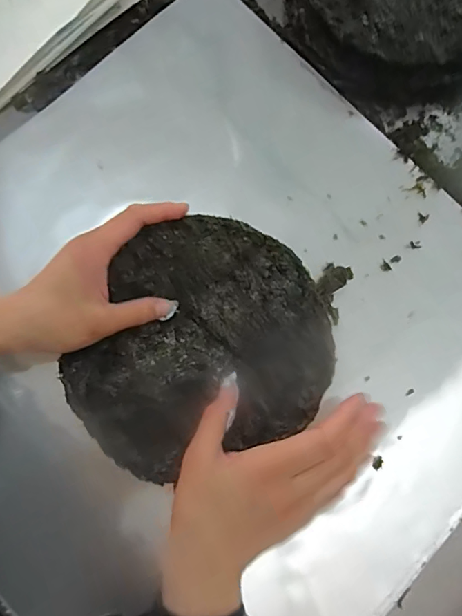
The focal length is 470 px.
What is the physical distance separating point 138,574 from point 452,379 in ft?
1.013

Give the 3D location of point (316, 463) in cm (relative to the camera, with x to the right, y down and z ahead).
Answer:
(5.5, 9.9, 30.0)

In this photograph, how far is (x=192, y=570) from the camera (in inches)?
11.96

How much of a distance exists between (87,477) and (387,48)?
468mm

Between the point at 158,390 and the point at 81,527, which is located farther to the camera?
the point at 81,527

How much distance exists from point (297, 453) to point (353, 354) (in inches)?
5.11

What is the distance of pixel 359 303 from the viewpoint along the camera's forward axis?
0.408m

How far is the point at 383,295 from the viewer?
41.0 cm

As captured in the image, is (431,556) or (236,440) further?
(431,556)

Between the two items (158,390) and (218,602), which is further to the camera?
(158,390)

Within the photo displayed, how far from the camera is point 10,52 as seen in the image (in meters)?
0.424

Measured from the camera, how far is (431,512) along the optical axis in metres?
0.381

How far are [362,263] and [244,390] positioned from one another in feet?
0.531

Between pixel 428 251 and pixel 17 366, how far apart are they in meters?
0.388

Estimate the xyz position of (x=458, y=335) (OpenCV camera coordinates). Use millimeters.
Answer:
(200, 24, 404)

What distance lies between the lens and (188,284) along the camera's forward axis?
0.375 metres

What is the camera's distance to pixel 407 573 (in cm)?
37.7

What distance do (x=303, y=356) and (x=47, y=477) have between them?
0.844ft

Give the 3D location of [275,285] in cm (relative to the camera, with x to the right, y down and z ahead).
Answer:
(3.6, -1.7, 36.3)

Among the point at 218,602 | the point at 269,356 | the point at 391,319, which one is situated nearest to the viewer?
the point at 218,602

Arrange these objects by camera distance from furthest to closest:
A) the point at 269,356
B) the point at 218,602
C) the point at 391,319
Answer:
the point at 391,319 > the point at 269,356 > the point at 218,602

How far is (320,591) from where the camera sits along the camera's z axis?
0.369 meters

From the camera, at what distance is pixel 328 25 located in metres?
0.410
